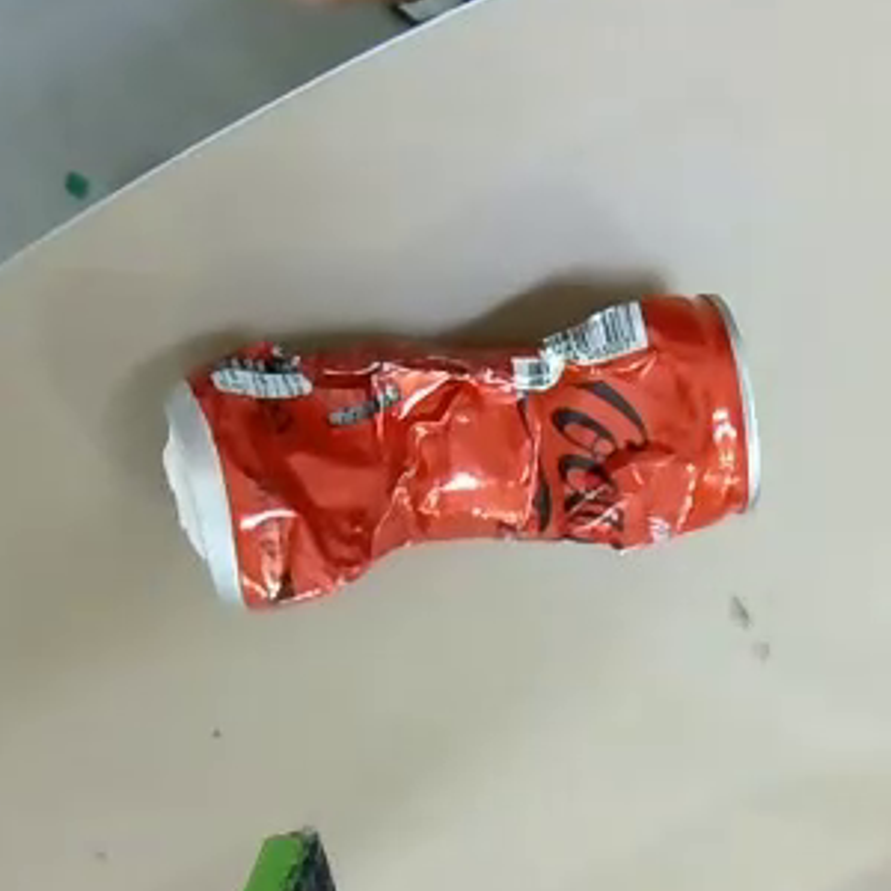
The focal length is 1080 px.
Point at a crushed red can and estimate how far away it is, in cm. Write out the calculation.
Position in the image: (461, 449)
Edges: (171, 490), (748, 396)
Span in the image = √((748 - 171)² + (490 - 396)²) = 585 px
Real span ≈ 12.1 cm
Distance = focal length · real span / span in the image = 1080 · 12.1 / 585 = 22.3 cm
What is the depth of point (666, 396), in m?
0.218
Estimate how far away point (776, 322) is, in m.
0.261
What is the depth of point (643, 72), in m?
0.233
